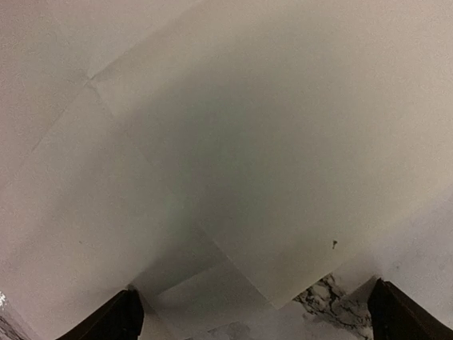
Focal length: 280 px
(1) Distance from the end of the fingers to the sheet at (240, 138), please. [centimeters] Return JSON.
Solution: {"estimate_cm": 6.2}
